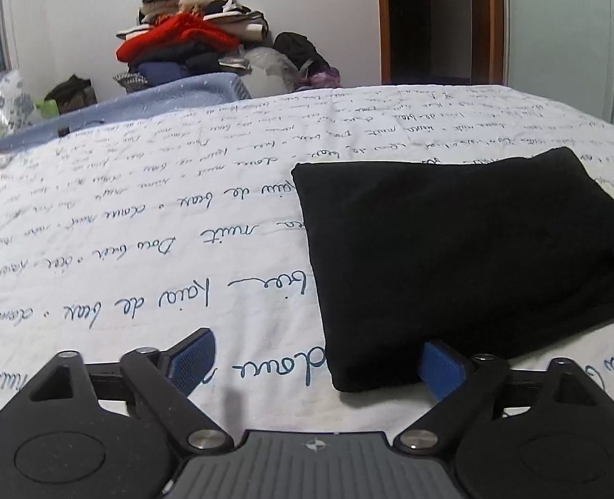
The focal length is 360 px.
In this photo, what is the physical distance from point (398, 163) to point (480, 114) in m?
0.316

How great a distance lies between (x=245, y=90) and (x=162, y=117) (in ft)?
1.537

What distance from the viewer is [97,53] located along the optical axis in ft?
6.910

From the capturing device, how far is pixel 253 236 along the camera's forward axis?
0.842 ft

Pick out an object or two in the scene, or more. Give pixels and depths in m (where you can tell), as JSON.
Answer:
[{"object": "dark doorway", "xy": [430, 3], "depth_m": 2.934}, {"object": "white bedspread", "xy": [126, 225], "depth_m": 0.291}, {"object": "blue blanket", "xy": [150, 104], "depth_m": 1.017}, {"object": "wardrobe", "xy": [609, 22]}]

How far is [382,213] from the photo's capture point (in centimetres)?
22.7

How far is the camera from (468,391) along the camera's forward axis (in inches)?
2.93

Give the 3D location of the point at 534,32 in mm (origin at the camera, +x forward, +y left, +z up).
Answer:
(954, -831, 803)

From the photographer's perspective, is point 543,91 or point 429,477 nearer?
point 429,477

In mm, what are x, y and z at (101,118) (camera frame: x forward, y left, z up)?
(1025, 697, 442)

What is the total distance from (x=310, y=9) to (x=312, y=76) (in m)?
0.551

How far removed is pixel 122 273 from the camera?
0.234 meters

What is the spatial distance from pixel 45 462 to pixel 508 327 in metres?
0.183

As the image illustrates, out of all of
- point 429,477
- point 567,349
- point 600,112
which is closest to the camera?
point 429,477

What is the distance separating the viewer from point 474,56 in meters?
2.244

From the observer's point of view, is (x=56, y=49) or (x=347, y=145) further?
(x=56, y=49)

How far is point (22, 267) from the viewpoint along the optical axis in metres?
0.255

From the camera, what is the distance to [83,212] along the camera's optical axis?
329 mm
